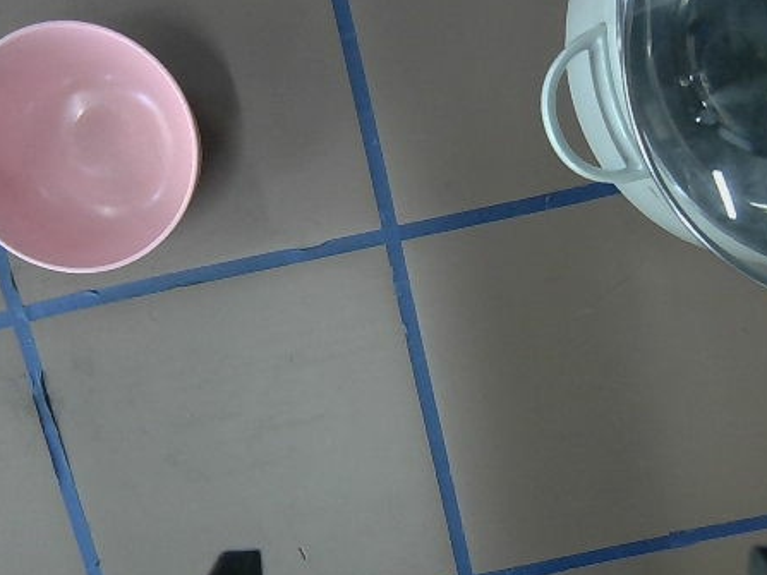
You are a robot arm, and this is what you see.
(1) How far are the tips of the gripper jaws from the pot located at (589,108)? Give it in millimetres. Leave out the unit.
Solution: 293
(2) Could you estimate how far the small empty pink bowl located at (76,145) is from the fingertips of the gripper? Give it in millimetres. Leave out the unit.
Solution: 412
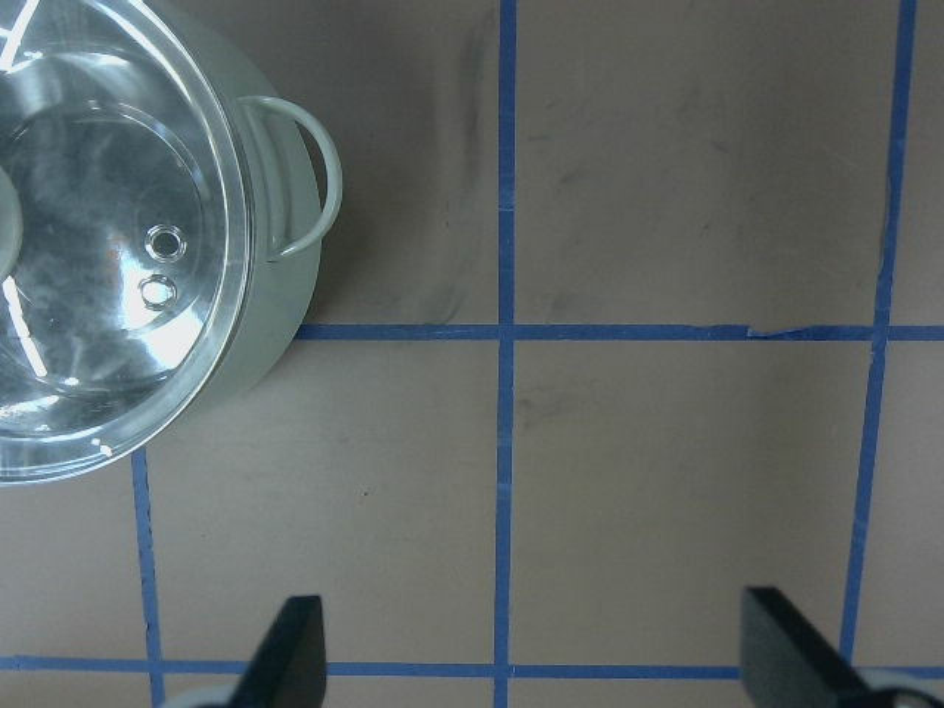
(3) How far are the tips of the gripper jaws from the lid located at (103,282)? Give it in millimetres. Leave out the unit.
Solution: 293
